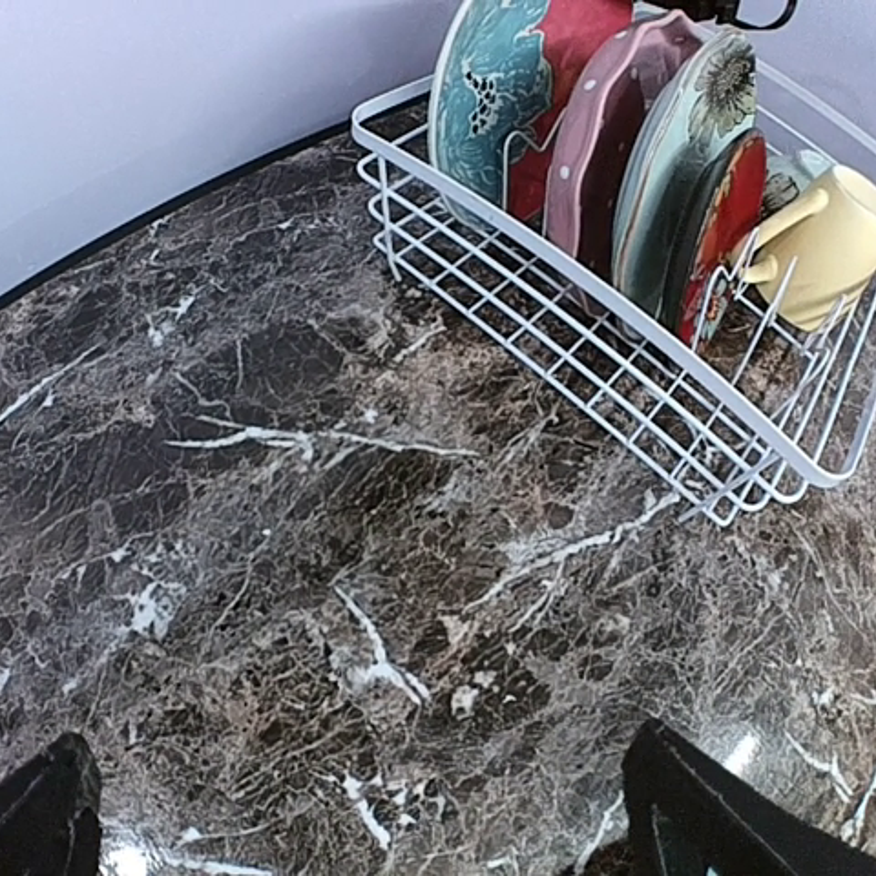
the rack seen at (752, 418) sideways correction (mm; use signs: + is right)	164
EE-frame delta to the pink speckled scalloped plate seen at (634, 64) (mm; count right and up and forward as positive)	136, 155, 241
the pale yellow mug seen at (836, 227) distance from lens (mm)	297
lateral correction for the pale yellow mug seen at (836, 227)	right
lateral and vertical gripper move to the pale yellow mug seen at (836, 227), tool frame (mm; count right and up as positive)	304, 90
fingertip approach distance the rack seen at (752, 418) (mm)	146
